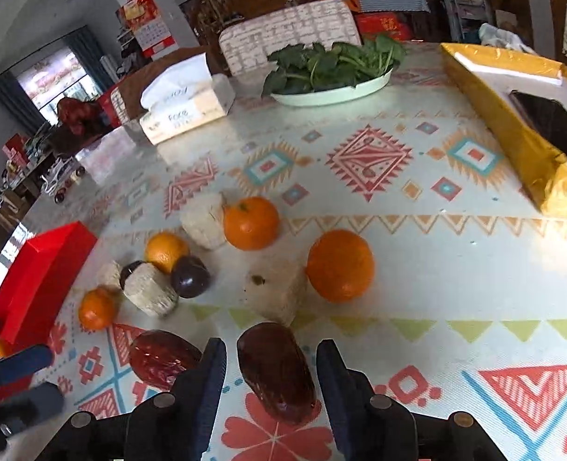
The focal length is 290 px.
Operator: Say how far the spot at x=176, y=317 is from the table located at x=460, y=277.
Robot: 17.8 centimeters
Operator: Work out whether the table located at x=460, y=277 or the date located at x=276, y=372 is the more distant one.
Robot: The table
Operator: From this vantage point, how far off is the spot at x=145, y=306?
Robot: 16.3 centimeters
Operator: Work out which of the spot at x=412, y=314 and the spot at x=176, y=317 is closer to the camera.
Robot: The spot at x=412, y=314
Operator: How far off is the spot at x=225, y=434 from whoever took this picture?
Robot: 11.4 centimeters
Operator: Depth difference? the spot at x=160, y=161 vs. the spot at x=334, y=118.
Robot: 8.9 centimeters
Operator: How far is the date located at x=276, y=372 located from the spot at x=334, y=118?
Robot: 26.9 centimeters
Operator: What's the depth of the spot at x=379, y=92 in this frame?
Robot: 31.4 centimeters
